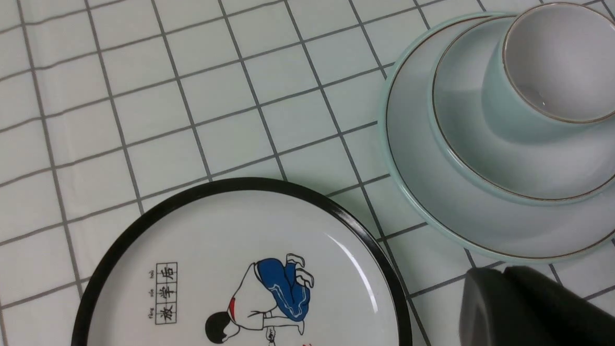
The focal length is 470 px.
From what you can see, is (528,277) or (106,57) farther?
(106,57)

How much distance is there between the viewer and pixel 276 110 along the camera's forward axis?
334 millimetres

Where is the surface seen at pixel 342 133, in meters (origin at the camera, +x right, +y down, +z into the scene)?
(0.025, -0.028, 0.329)

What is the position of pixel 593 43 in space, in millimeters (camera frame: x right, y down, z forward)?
(162, -74, 266)

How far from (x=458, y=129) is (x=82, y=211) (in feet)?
0.811

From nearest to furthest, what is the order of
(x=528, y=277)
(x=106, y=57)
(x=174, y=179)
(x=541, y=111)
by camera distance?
(x=528, y=277), (x=541, y=111), (x=174, y=179), (x=106, y=57)

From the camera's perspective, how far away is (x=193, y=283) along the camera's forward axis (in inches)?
11.29

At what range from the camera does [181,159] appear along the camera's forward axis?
1.051 feet

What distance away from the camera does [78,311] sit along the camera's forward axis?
0.266 metres

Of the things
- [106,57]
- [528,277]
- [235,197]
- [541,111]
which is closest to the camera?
[528,277]

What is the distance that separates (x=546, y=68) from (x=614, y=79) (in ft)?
0.133

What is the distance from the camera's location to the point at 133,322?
0.278 m

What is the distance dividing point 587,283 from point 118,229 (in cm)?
29.9

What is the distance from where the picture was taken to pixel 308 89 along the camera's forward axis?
34.0 centimetres

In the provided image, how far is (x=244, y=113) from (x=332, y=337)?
0.161 metres

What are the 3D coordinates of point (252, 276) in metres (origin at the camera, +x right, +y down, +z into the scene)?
(-0.034, 0.064, 0.289)

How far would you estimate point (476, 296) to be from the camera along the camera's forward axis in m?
0.105

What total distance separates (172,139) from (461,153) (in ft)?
0.629

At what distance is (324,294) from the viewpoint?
0.286 meters

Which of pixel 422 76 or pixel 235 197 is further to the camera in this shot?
pixel 422 76

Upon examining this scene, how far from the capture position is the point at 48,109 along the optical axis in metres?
0.331

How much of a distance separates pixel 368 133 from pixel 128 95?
0.170m

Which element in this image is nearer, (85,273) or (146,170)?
(85,273)
